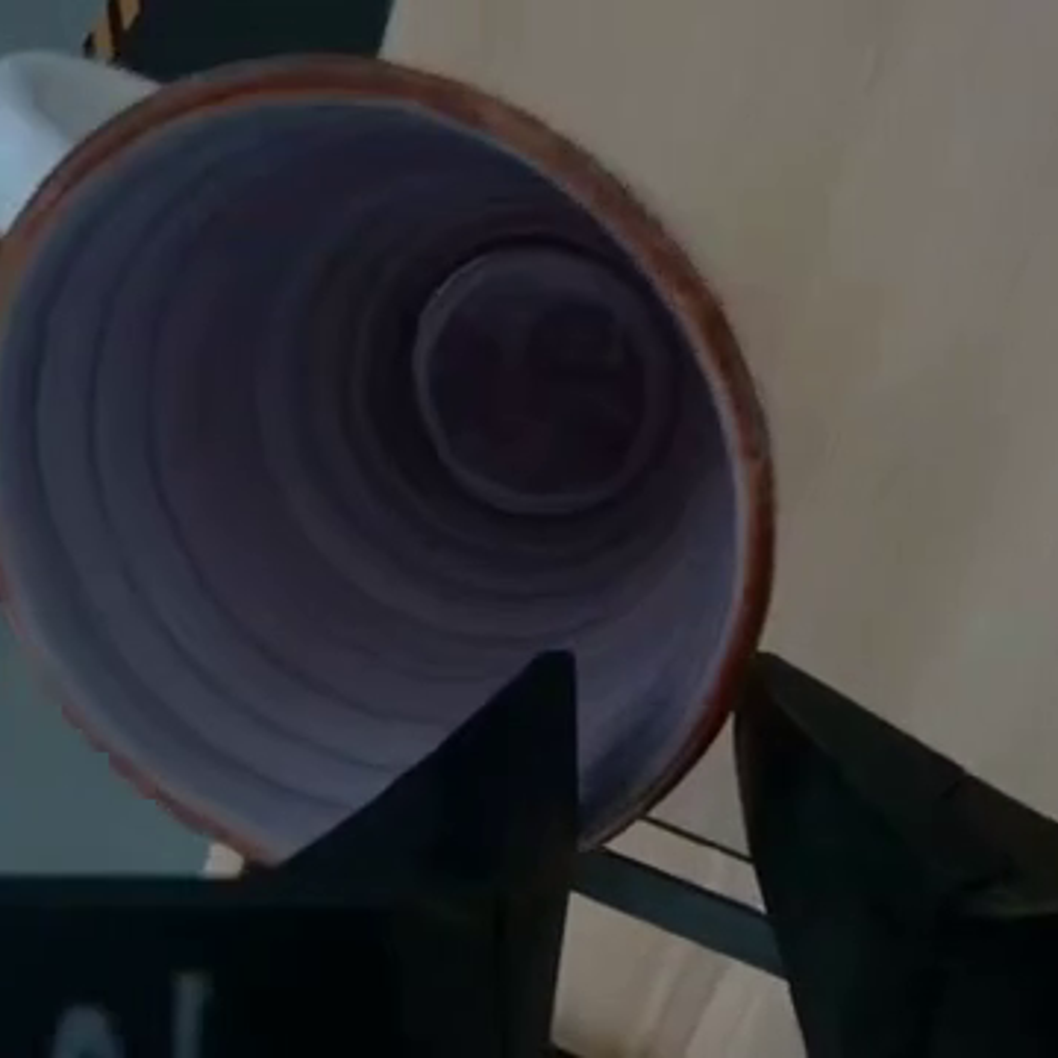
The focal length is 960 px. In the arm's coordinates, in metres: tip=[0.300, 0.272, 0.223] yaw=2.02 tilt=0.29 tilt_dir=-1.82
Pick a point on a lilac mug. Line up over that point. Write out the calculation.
Lilac mug: pixel (374, 442)
Spot straight below the gripper: (673, 705)
Error right in the picture ~ -0.056 m
Error up in the picture ~ 0.027 m
Picture right, in the arm's axes = (cos(yaw), sin(yaw)) = (cos(2.02), sin(2.02)) = (-0.434, 0.901)
Picture up, in the arm's axes = (-sin(yaw), cos(yaw)) = (-0.901, -0.434)
Move = error right * picture right + error up * picture up = -0.056 * (-0.434, 0.901) + 0.027 * (-0.901, -0.434) = (0.000, -0.062) m
New position = tip + move = (0.300, 0.272) + (0.000, -0.062) = (0.300, 0.210) m
Length of the move = sqrt(0.000**2 + (-0.062)**2) = 0.062 m
Already lined up (within 0.02 m)? 0.062 >= 0.02, so no
